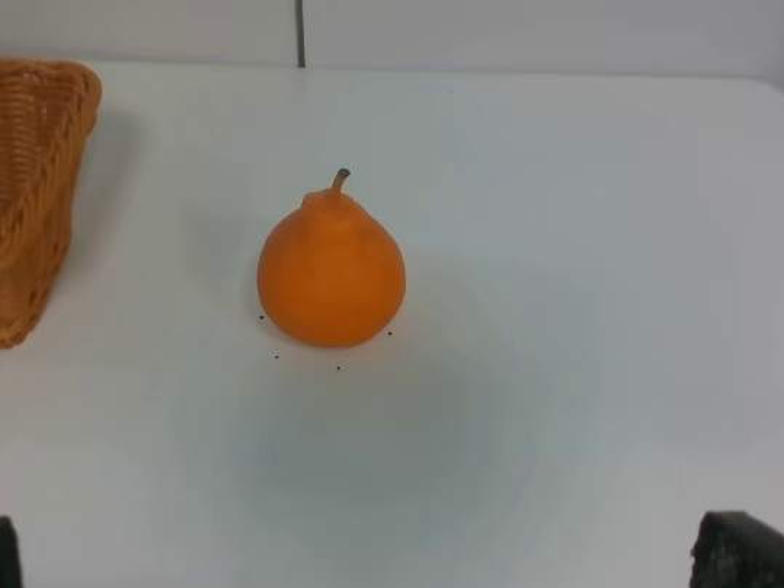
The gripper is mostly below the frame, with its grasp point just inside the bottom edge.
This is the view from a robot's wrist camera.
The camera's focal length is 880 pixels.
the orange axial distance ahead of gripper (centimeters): 34.5
